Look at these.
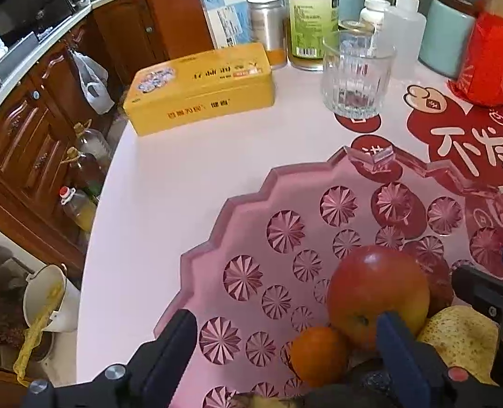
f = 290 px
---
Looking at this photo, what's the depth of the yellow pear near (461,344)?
around 11.1cm
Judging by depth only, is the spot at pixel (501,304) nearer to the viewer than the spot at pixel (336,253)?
yes
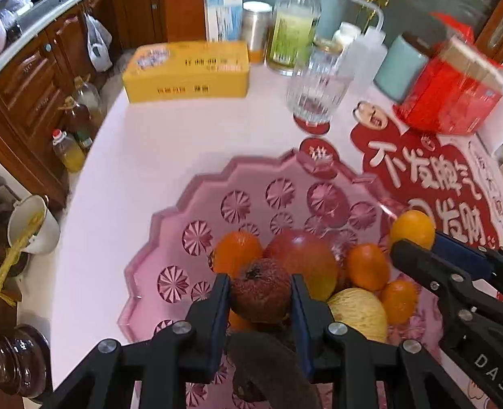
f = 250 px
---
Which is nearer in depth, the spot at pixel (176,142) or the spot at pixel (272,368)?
the spot at pixel (272,368)
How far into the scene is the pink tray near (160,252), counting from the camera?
around 17.7cm
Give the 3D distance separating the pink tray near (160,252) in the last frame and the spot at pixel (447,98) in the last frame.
around 47.2cm
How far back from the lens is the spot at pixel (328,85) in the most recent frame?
around 28.3cm
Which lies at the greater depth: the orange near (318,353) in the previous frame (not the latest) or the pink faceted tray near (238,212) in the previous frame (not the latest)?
the pink faceted tray
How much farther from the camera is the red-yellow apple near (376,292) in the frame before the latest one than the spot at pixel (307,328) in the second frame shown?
6.5cm
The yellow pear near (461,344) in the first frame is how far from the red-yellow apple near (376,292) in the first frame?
around 5.9cm
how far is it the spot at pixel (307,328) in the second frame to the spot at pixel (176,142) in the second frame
around 27.4cm
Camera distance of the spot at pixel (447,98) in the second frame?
around 29.6cm
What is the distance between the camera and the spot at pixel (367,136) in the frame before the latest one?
around 30.0cm
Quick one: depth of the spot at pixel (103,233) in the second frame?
around 23.4cm
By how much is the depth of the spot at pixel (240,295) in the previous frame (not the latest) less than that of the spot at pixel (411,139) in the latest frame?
18.2cm
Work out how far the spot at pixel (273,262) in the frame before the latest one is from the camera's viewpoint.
around 19.4cm
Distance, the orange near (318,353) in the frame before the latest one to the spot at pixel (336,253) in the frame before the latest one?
around 7.8cm
